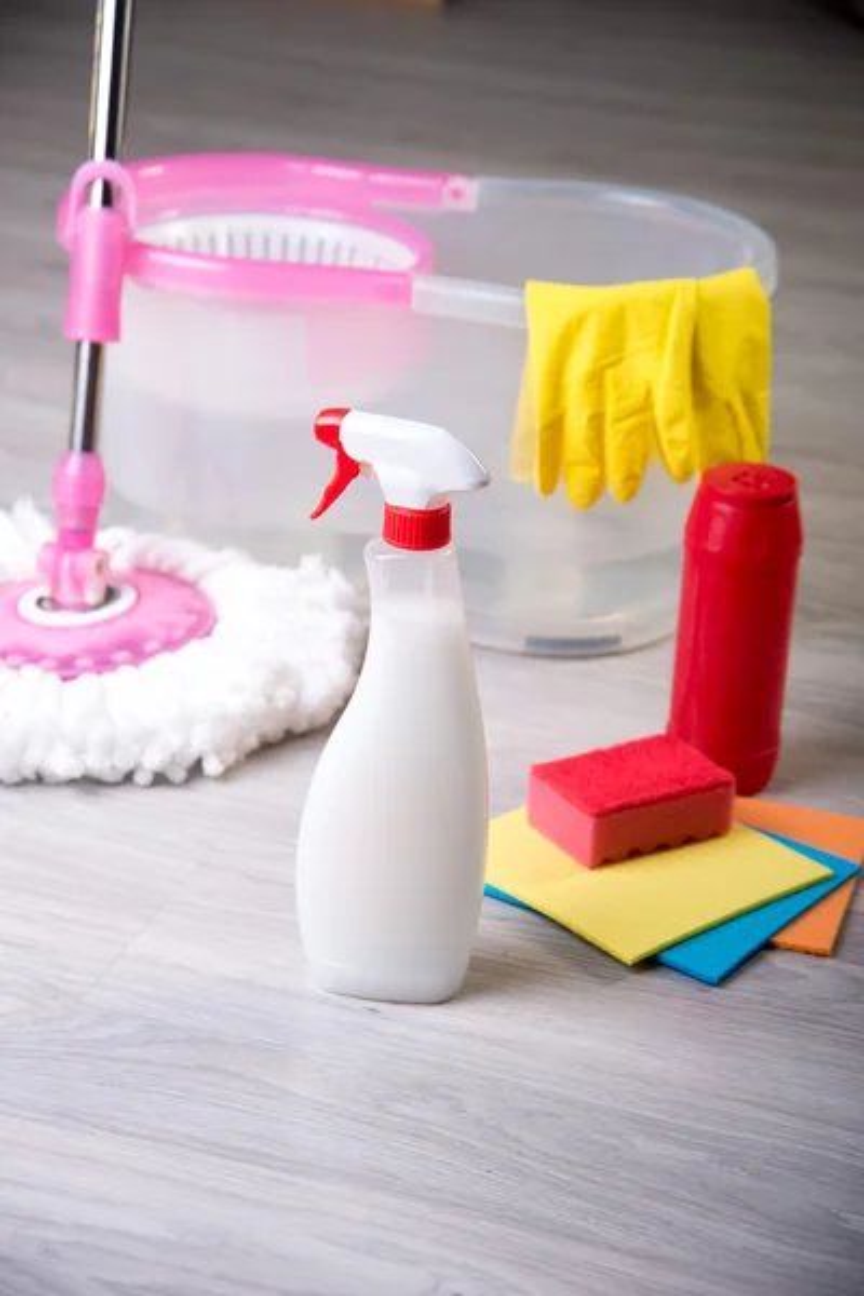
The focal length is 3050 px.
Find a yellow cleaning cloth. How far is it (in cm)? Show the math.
Position in the image: (642, 884)
Edge pixels: (487, 880), (824, 880)
Size in the image = 824 - 487 = 337 px
Real size ≈ 17.0 cm
Distance from the camera = focal length × real size / size in the image = 3050 × 17.0 / 337 = 153.9 cm
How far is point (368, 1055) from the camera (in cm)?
142.3
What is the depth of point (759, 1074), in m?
1.426
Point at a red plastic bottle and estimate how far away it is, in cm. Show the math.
Position in the image: (737, 621)
Edge pixels: (737, 789), (746, 465)
Size in the image = √((746 - 737)² + (789 - 465)²) = 324 px
Real size ≈ 17.2 cm
Distance from the camera = focal length × real size / size in the image = 3050 × 17.2 / 324 = 161.9 cm
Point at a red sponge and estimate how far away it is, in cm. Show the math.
Position in the image: (629, 800)
Edge pixels: (528, 808), (733, 791)
Size in the image = √((733 - 528)² + (808 - 791)²) = 206 px
Real size ≈ 10.6 cm
Distance from the camera = focal length × real size / size in the image = 3050 × 10.6 / 206 = 156.9 cm
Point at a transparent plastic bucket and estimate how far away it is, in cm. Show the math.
Position in the image: (402, 359)
Edge pixels: (117, 346), (687, 489)
Size in the image = √((687 - 117)² + (489 - 346)²) = 588 px
Real size ≈ 35.3 cm
Distance from the camera = focal length × real size / size in the image = 3050 × 35.3 / 588 = 183.1 cm
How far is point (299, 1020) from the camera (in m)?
1.443
